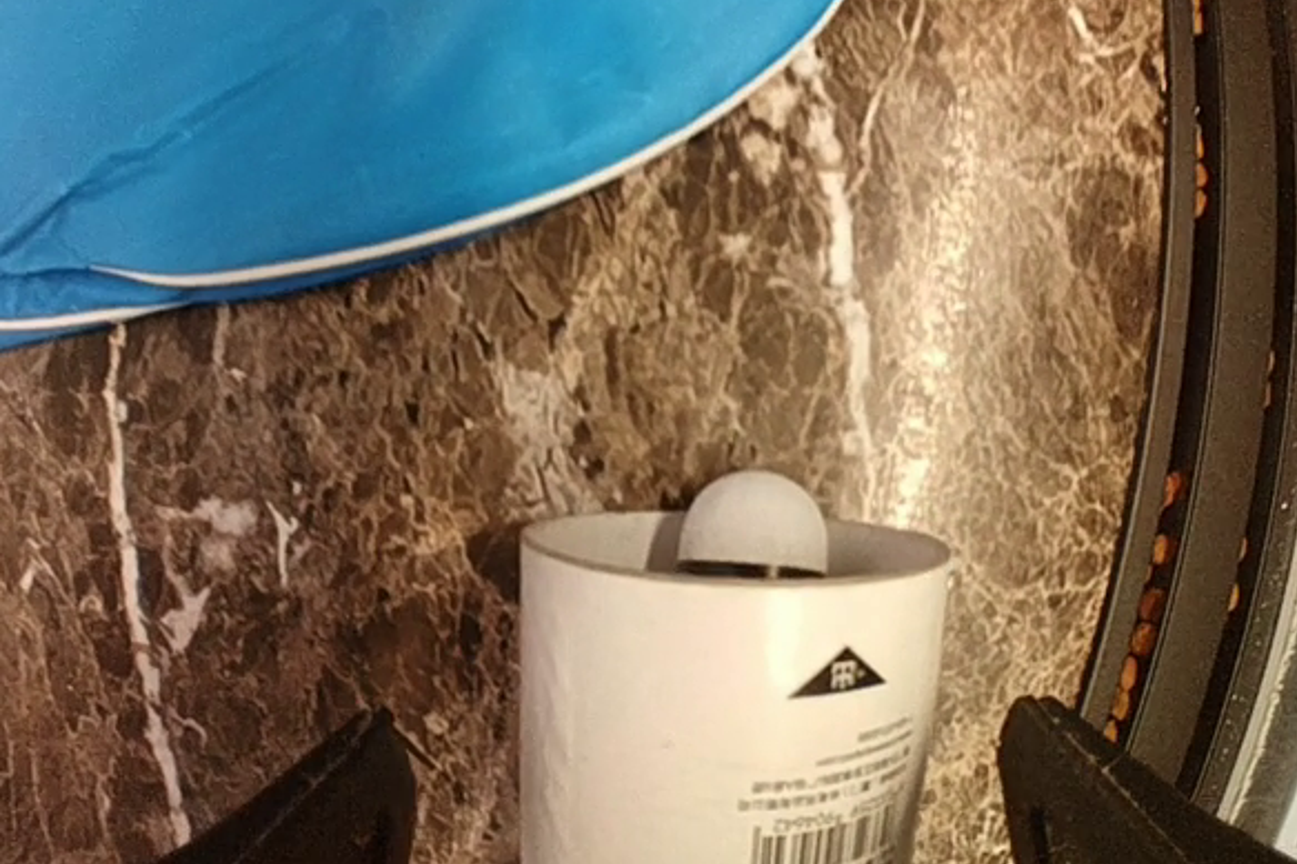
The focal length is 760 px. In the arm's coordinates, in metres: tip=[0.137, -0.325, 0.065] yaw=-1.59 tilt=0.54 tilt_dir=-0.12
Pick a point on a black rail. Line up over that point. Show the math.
Black rail: pixel (1235, 369)
Spot straight below the gripper: (709, 755)
Gap right in the picture ~ 0.133 m
Gap up in the picture ~ 0.054 m
Picture right, in the arm's axes = (cos(yaw), sin(yaw)) = (cos(-1.59), sin(-1.59)) = (-0.019, -1.000)
Picture up, in the arm's axes = (-sin(yaw), cos(yaw)) = (1.000, -0.019)
Move = gap right * picture right + gap up * picture up = 0.133 * (-0.019, -1.000) + 0.054 * (1.000, -0.019) = (0.051, -0.134) m
Target = tip + move = (0.137, -0.325) + (0.051, -0.134) = (0.188, -0.459) m
Length of the move = sqrt(0.051**2 + (-0.134)**2) = 0.143 m
Lined up to begin with (within 0.02 m)? 0.143 >= 0.02, so no
